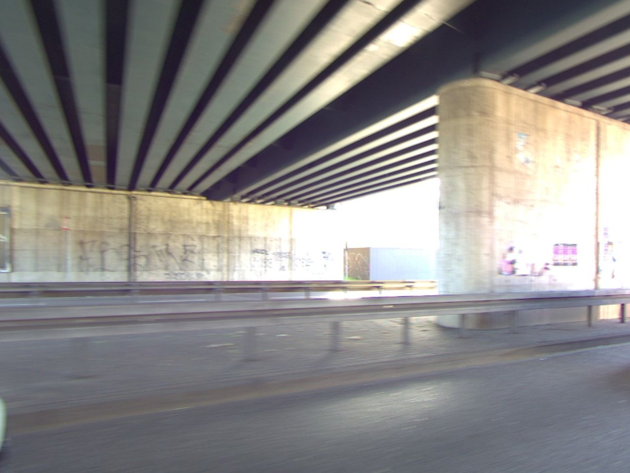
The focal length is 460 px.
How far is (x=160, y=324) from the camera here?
15.7ft

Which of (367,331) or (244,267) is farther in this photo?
(244,267)

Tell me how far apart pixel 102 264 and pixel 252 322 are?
20.5 meters

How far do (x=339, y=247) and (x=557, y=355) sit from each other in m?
24.5

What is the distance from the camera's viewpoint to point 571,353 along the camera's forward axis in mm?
7379

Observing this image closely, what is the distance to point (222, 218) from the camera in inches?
1061

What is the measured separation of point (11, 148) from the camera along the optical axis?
1879 cm

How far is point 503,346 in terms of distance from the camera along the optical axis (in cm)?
716

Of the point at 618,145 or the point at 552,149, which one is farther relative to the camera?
the point at 618,145

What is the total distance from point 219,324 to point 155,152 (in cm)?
1367

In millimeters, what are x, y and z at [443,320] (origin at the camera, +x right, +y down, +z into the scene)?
(2542, 1615, 9200)

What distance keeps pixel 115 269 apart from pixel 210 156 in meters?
9.63

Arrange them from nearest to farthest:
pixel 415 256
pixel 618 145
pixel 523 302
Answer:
1. pixel 523 302
2. pixel 618 145
3. pixel 415 256

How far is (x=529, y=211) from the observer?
989cm

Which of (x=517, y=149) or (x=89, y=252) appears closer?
(x=517, y=149)

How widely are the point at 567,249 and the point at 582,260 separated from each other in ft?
2.40

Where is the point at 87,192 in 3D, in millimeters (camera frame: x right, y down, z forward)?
(-11496, -2126, 23023)

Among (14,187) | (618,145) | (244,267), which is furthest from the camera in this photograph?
(244,267)

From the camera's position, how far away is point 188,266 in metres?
25.7

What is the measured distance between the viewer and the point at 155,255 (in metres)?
24.7

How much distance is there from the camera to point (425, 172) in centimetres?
2251

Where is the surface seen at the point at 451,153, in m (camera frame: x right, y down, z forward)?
(2.69, -1.56, 9.27)

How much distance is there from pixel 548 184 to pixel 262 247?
19.9m
